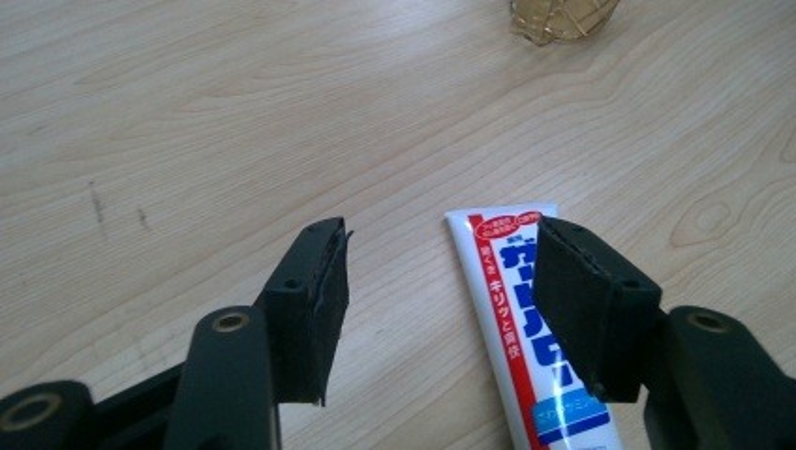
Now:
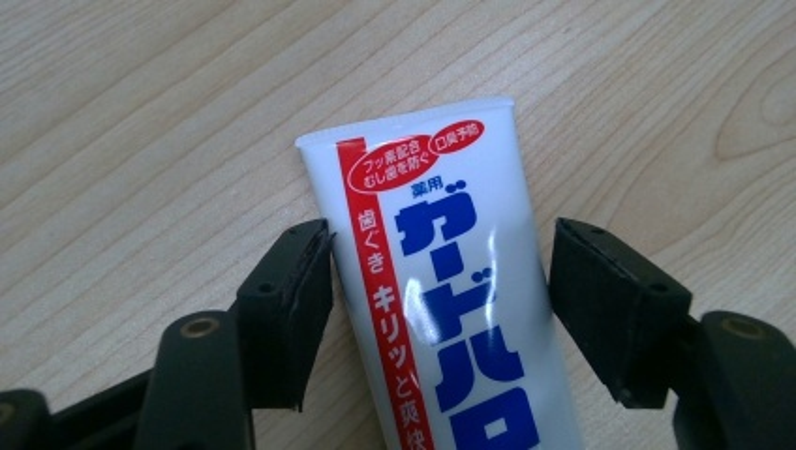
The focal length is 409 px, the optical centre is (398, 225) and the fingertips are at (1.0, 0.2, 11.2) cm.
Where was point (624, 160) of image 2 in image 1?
[618, 242]
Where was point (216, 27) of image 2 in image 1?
[401, 157]
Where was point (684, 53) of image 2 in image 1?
[649, 190]
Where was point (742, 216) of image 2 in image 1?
[690, 278]
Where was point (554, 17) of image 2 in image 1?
[578, 167]
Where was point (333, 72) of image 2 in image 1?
[461, 184]
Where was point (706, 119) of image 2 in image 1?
[664, 224]
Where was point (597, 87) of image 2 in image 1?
[602, 202]
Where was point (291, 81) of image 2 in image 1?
[440, 186]
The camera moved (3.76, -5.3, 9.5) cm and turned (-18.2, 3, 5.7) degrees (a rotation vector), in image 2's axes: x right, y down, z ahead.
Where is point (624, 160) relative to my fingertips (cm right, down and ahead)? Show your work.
In image 1: (618, 242)
Lens distortion: small
Without the rotation = (618, 242) rotated by (18.2, -3, -5.7) degrees = (594, 89)
Disparity in y = 89 − 160 = -71 px
Pixels from centre = 89 − 225 = -136 px
Depth = (focal length × move down − pixels from centre × move ahead) ÷ disparity = (409 × (-5.3) − (-136) × 9.5) ÷ (-71) = (-2167.7 − (-1292)) ÷ (-71) = -875.7 ÷ (-71) = 12.3 cm
Right of the camera = (x − centre x) × depth ÷ focal length = (624 − 398) × 12.3 ÷ 409 = 6.8 cm
Down from the camera = (y − centre y) × depth ÷ focal length = (160 − 225) × 12.3 ÷ 409 = -2.0 cm
From the fingertips = (right, down, depth) − fingertips = (6.8, -2.0, 12.3) − (1.0, 0.2, 11.2) = (5.8, -2.2, 1.1) cm
Between the fingers? no
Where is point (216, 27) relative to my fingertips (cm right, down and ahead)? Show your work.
In image 1: (401, 157)
Lens distortion: small
Without the rotation = (401, 157) rotated by (18.2, -3, -5.7) degrees = (364, 12)
Disparity in x = 364 − 216 = 148 px
Pixels from centre = 364 − 398 = -34 px
Depth = (focal length × move right − pixels from centre × move ahead) ÷ disparity = (409 × 3.76 − (-34) × 9.5) ÷ 148 = (1537.84 − (-323)) ÷ 148 = 1860.84 ÷ 148 = 12.6 cm
Right of the camera = (x − centre x) × depth ÷ focal length = (216 − 398) × 12.6 ÷ 409 = -5.6 cm
Down from the camera = (y − centre y) × depth ÷ focal length = (27 − 225) × 12.6 ÷ 409 = -6.1 cm
From the fingertips = (right, down, depth) − fingertips = (-5.6, -6.1, 12.6) − (1.0, 0.2, 11.2) = (-6.6, -6.3, 1.4) cm
Between the fingers? no
